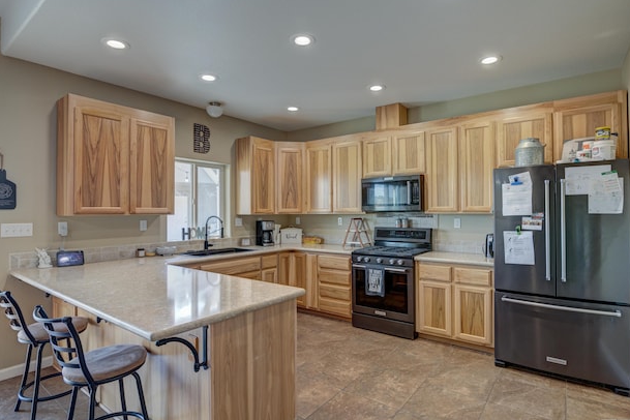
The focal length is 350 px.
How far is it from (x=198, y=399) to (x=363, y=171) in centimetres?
337

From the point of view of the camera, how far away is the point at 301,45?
2.72 metres

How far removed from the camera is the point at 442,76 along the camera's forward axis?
3.36 metres

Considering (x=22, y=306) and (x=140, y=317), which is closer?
(x=140, y=317)

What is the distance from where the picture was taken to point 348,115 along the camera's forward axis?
4804mm

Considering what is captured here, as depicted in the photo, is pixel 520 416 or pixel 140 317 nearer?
pixel 140 317

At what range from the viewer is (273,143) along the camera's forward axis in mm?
4963

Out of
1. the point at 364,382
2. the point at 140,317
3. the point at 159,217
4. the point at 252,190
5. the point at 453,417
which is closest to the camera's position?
the point at 140,317

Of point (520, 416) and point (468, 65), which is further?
point (468, 65)

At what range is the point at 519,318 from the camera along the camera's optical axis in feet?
9.72

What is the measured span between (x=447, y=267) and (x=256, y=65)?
269 centimetres

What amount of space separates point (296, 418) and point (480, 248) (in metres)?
2.76

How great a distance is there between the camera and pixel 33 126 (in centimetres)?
299

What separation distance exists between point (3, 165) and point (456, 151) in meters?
4.24

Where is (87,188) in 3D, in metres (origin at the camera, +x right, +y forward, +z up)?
(-2.01, 3.04, 0.19)

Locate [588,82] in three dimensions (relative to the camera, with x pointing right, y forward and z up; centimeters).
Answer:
(264, 336, 123)

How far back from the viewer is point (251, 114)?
4689mm

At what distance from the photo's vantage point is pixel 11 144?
9.43 ft

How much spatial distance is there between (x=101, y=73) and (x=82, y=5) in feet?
3.87

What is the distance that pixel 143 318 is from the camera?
158cm

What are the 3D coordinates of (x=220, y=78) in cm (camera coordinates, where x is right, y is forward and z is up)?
(-92, 338, 129)

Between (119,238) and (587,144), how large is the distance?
14.2 feet

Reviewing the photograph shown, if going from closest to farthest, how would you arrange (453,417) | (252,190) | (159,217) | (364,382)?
(453,417), (364,382), (159,217), (252,190)
